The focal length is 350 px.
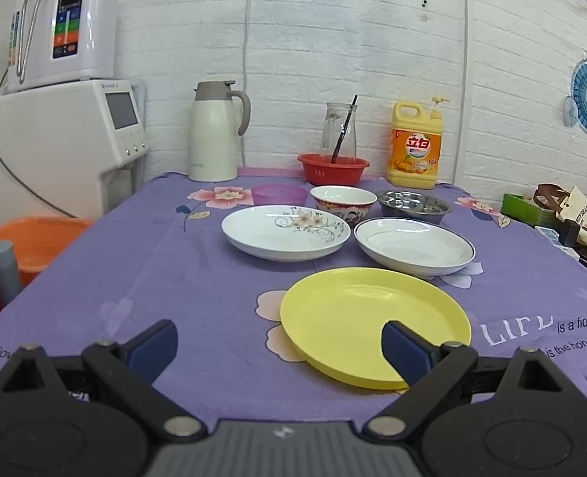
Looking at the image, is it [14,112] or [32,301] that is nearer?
[32,301]

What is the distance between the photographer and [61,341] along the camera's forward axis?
254mm

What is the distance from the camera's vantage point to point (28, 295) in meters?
0.309

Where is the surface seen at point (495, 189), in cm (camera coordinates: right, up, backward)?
(69.5, 17.0, -104.8)

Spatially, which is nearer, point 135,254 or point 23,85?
point 135,254

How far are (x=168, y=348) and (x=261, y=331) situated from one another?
0.188 m

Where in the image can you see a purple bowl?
(279, 194)

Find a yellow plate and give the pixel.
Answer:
(374, 324)

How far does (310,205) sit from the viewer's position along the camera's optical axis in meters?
0.692

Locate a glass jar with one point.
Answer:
(339, 130)

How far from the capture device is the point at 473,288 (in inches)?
15.57

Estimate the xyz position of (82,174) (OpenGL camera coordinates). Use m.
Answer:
(-0.500, 0.154, -0.713)

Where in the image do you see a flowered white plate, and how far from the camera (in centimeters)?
[283, 232], 52.7 centimeters

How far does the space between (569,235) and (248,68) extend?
0.975 meters

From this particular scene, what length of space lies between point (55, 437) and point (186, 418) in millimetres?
28

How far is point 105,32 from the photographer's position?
2.175ft

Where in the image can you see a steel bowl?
[414,206]

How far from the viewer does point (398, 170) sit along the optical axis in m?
0.903

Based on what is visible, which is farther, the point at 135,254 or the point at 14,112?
the point at 14,112

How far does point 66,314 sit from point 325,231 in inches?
14.45

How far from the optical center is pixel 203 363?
262 mm

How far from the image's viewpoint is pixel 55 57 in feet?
2.021

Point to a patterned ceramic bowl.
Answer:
(344,203)
